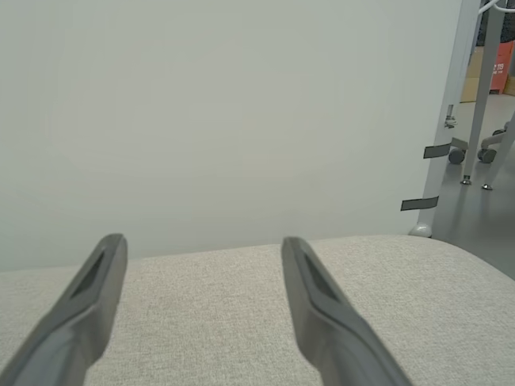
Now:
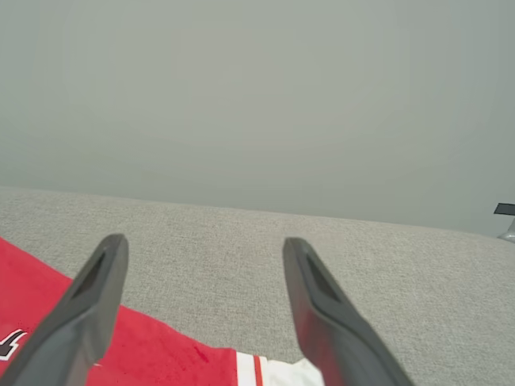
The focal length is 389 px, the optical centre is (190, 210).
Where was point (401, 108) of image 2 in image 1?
[296, 131]
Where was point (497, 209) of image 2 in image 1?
[403, 206]
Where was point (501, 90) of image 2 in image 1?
[377, 101]
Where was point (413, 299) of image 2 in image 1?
hidden
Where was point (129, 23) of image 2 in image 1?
[22, 92]
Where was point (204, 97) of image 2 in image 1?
[111, 152]
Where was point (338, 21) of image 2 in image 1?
[221, 62]
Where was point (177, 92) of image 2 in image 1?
[83, 151]
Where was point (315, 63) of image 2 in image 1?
[209, 103]
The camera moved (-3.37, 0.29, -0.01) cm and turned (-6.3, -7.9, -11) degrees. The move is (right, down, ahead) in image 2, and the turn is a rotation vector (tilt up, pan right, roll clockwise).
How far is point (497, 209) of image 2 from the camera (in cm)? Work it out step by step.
Same point in image 1: (403, 206)
Lens distortion: too large to triangulate
Depth by eye ≈ 60.9 cm
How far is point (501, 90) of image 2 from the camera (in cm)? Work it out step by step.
Same point in image 1: (377, 101)
Lens distortion: too large to triangulate
Depth by eye ≈ 51.8 cm
